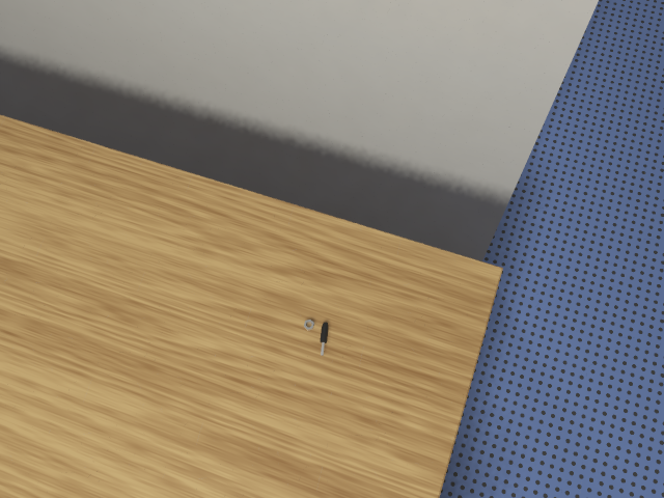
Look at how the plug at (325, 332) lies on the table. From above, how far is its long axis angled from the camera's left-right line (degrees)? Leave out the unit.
84

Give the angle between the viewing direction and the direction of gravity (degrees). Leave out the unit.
23

